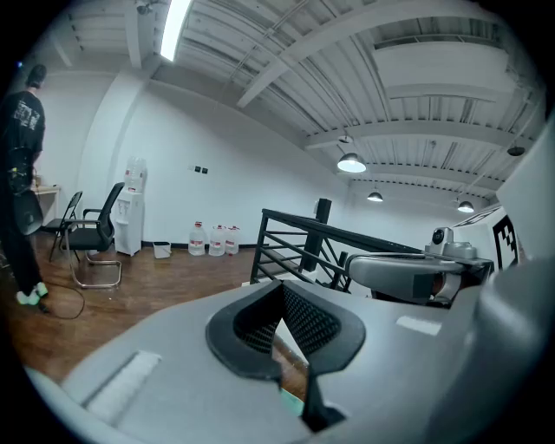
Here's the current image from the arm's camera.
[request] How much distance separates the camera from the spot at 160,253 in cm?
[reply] 136 centimeters.
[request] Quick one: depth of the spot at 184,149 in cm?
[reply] 153 centimeters.
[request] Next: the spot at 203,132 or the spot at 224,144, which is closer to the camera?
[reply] The spot at 203,132.
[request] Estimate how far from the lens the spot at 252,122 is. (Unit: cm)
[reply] 203 centimeters.
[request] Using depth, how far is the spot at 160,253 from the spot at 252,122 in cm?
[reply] 255 centimeters.
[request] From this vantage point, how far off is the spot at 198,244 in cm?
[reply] 179 centimeters.
